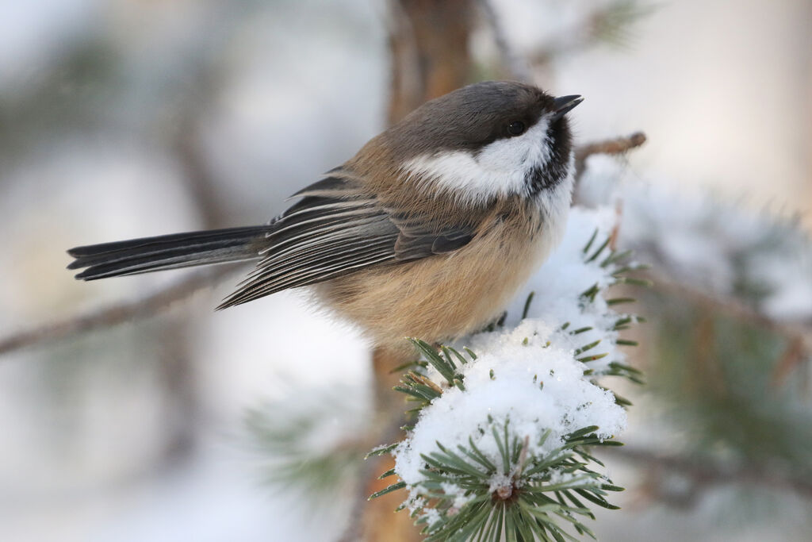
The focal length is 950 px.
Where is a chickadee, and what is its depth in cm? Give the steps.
Location: (404, 219)
Endpoints: (79, 276), (571, 171)
Apparent size = √((571 - 79)² + (276 - 171)²) = 503 px
Real size ≈ 11.9 cm
Depth = focal length × real size / apparent size = 950 × 11.9 / 503 = 22.5 cm
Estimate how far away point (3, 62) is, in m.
0.305
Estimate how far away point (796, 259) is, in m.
0.247
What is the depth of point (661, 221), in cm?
25.1
